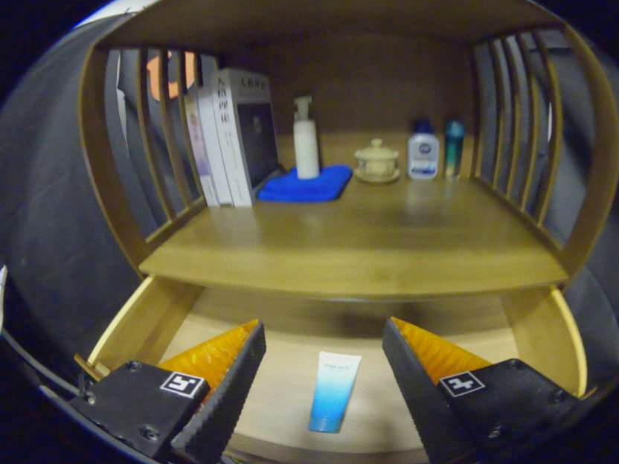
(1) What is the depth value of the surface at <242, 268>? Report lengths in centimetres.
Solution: about 23.7 centimetres
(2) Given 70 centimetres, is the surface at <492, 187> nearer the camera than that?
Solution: yep
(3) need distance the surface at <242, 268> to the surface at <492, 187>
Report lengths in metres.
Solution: about 0.421 metres
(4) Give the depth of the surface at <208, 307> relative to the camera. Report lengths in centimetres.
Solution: about 34.0 centimetres
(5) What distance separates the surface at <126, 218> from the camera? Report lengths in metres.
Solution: about 0.234 metres
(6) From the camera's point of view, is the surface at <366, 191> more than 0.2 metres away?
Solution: yep
